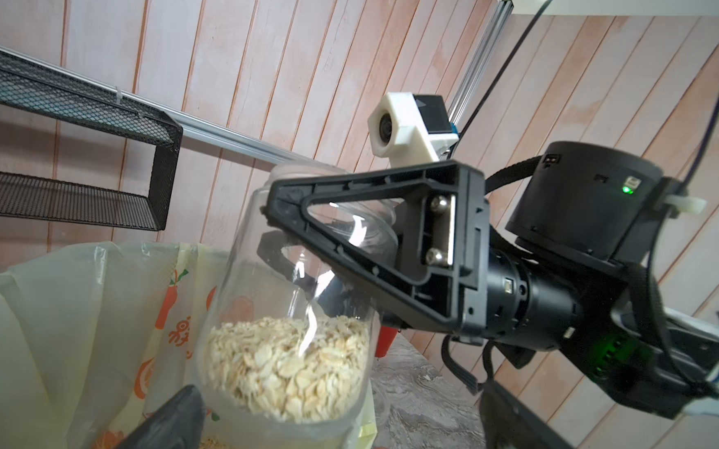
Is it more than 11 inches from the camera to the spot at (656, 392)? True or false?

false

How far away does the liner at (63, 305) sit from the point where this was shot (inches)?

approx. 7.8 inches

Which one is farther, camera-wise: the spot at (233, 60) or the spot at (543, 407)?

the spot at (543, 407)

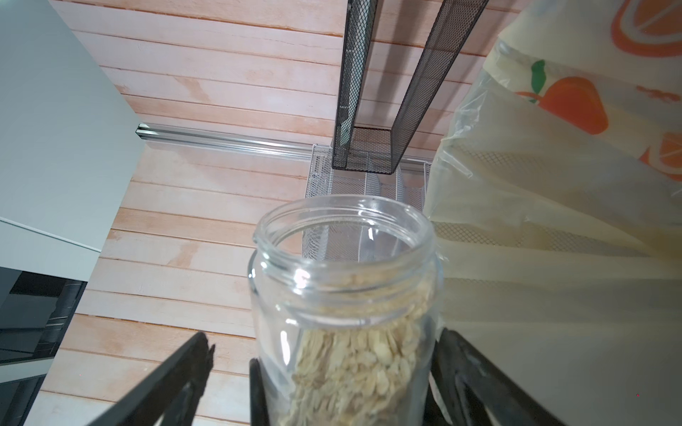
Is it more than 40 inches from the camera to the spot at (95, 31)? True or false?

false

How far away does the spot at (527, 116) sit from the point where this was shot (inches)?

approx. 6.8 inches

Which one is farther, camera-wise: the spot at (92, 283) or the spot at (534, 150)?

the spot at (92, 283)

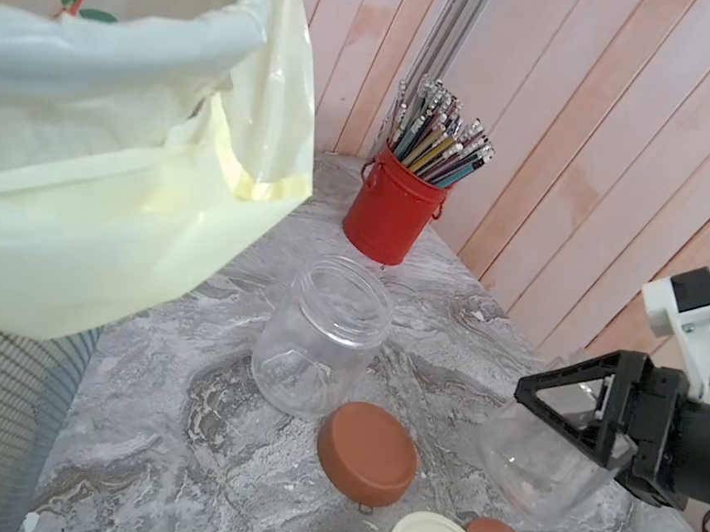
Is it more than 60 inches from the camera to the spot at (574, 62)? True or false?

false

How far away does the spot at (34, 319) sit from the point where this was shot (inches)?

approx. 4.8 inches

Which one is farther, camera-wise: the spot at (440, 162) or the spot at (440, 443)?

the spot at (440, 162)

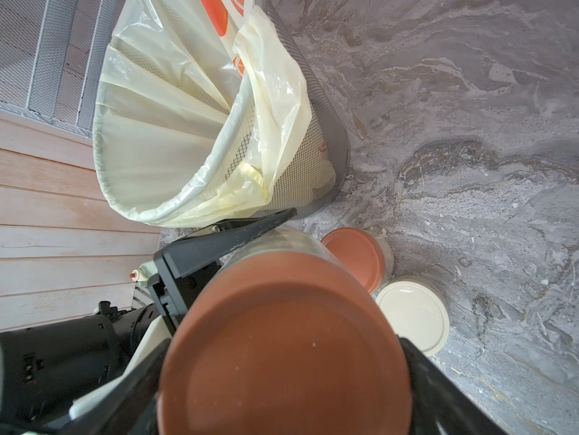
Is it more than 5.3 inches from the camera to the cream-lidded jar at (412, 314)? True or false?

true

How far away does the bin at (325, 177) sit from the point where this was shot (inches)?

approx. 15.0 inches

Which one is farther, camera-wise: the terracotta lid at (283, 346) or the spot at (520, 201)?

the spot at (520, 201)

